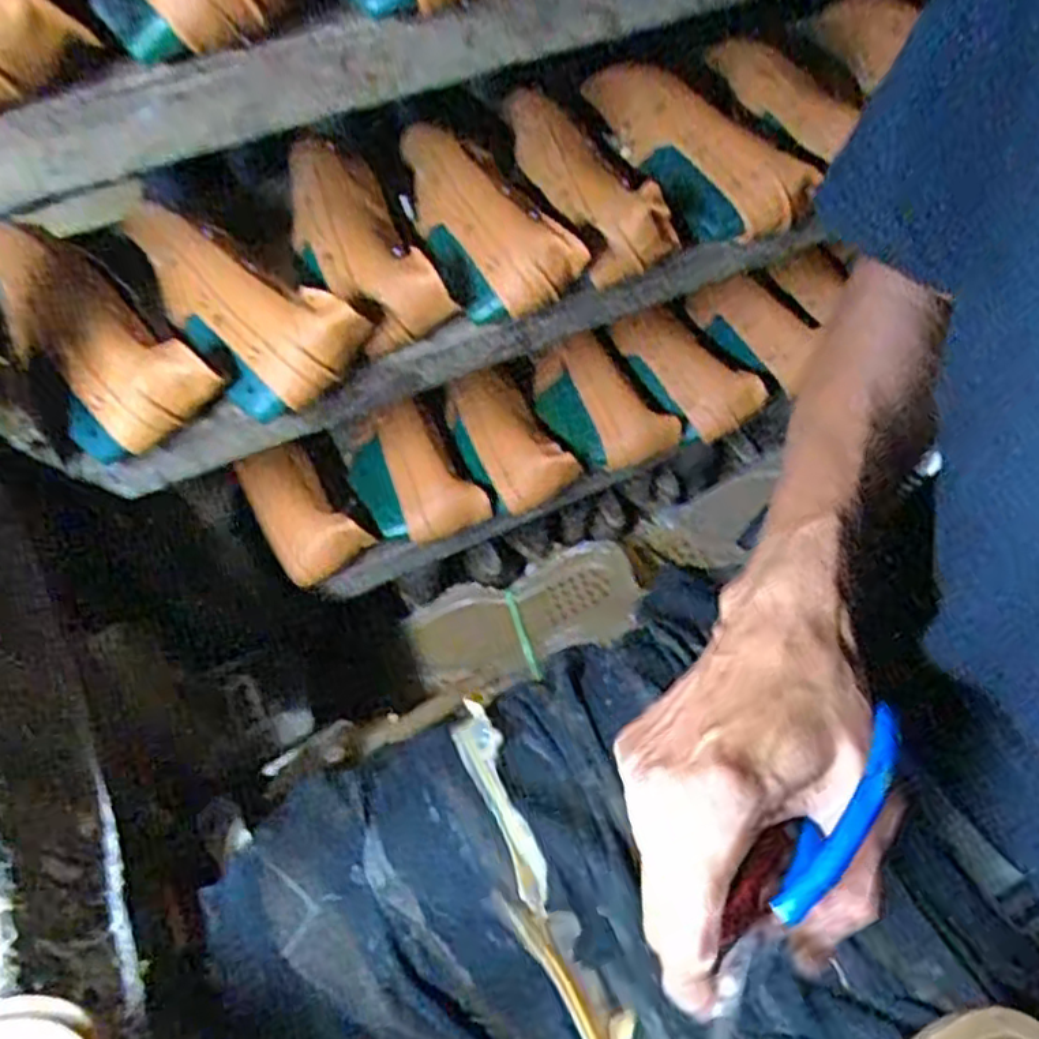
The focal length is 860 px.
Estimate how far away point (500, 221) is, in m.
0.671
